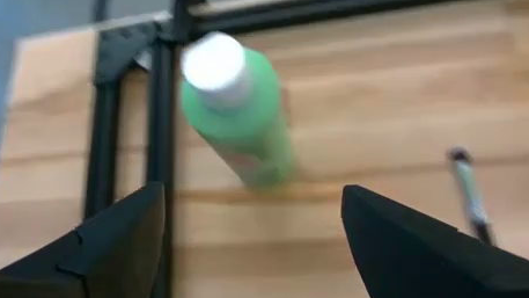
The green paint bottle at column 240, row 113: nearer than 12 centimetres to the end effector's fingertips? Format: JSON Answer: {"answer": true}
